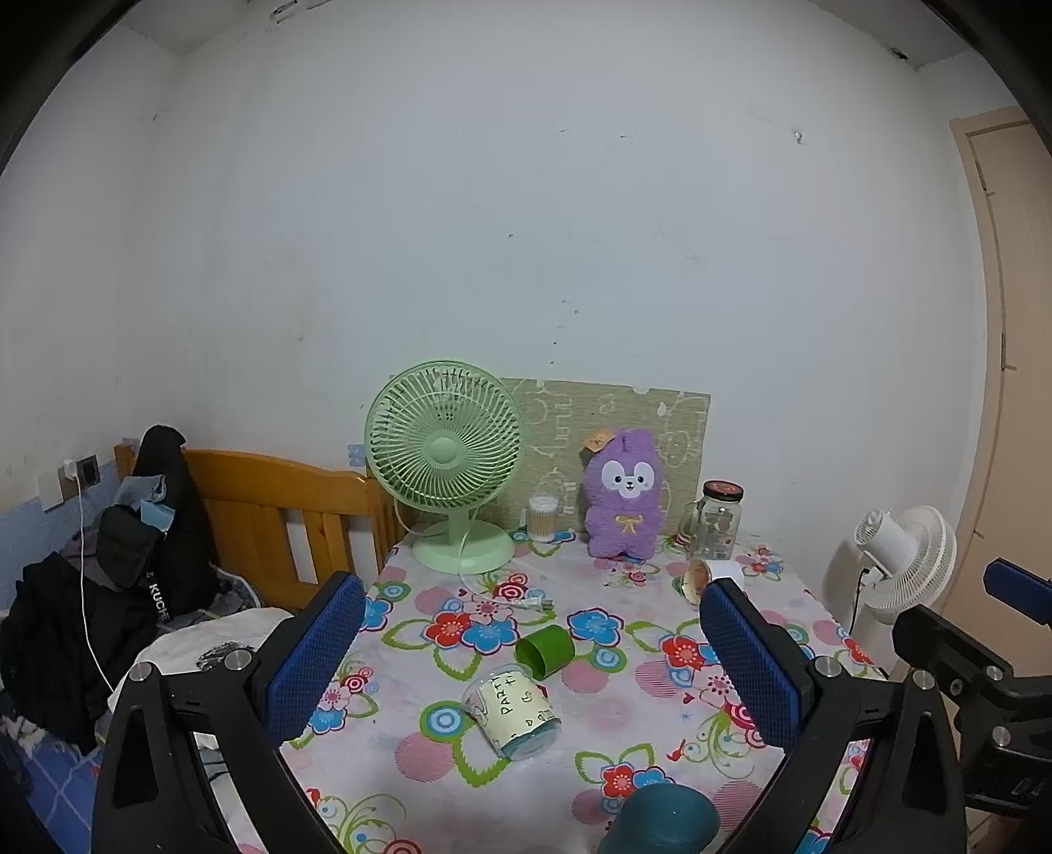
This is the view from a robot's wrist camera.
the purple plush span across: 0.126 meters.
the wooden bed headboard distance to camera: 0.720 meters.
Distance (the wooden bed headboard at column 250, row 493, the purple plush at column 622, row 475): 0.762 meters.
